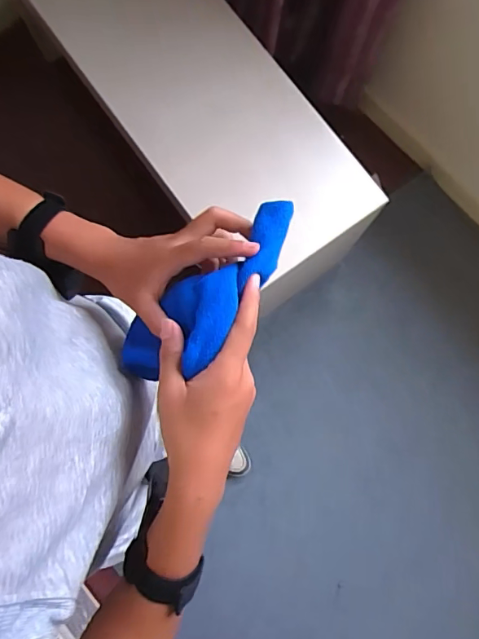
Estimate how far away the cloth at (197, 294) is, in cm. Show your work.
Endpoints: (122, 365), (293, 210)
True span ≈ 19.7 cm
Span in pixels = √((293 − 122)² + (365 − 210)²) = 231 px
Focal length ≈ 460 px
Depth = focal length × true span / span in pixels = 460 × 19.7 / 231 = 39.2 cm
